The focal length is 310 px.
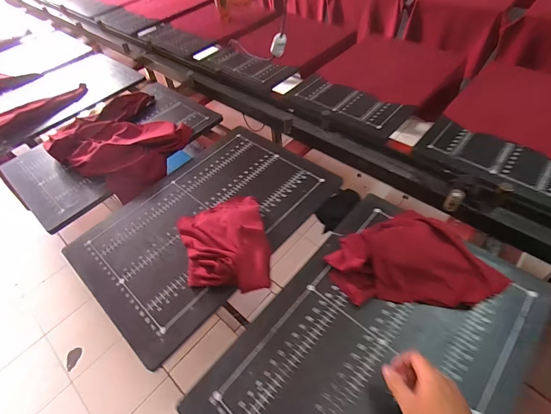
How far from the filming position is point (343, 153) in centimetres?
87.1

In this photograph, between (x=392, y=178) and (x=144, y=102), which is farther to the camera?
(x=144, y=102)

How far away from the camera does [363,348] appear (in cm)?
53.7

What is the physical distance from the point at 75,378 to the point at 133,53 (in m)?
1.574

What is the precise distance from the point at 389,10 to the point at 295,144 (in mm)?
1384

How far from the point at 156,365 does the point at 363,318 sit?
1.272ft

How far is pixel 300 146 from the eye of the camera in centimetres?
92.2

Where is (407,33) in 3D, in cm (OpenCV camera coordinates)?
(75.3, -98.8, 175.0)

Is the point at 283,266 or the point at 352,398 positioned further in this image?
the point at 283,266

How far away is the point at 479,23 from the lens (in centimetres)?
153.4

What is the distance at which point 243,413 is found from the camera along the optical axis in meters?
0.495

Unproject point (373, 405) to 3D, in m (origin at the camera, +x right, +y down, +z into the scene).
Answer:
(0.155, 0.315, 0.488)

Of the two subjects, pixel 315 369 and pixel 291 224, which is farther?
pixel 291 224

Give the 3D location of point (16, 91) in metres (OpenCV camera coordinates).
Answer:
(-1.200, -0.533, 1.426)

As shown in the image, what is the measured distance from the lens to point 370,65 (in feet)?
6.219

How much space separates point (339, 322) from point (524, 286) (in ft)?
1.211

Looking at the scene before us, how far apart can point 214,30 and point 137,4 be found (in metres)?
0.847

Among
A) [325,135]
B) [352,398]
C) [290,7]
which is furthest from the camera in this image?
[290,7]

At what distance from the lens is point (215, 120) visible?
3.452 ft

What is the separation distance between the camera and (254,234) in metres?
0.662

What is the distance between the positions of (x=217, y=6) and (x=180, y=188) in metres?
1.266

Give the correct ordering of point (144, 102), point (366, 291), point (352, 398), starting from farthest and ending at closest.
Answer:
point (144, 102)
point (366, 291)
point (352, 398)

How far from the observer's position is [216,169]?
0.876 metres
